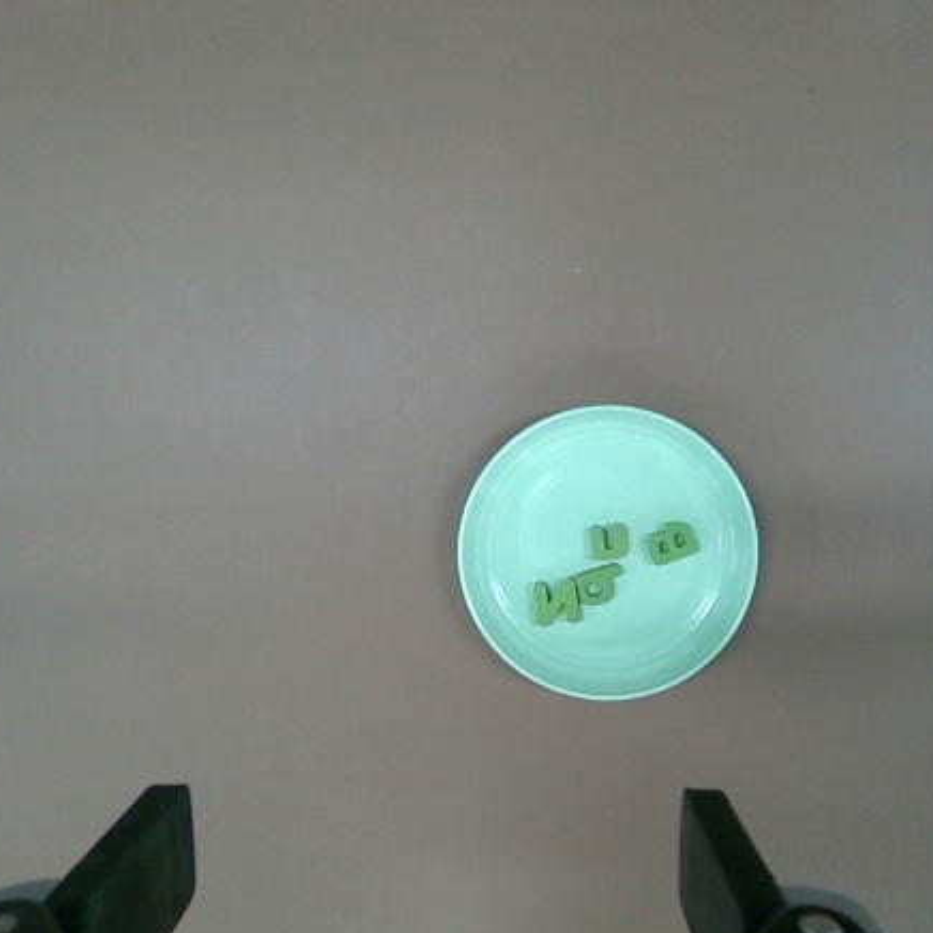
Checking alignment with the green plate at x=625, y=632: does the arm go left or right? right
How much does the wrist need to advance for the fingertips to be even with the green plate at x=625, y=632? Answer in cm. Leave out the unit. 41.7
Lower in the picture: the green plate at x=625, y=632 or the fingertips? the fingertips
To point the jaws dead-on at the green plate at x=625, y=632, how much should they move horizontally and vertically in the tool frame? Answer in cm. 10.6 to the right / 5.2 down
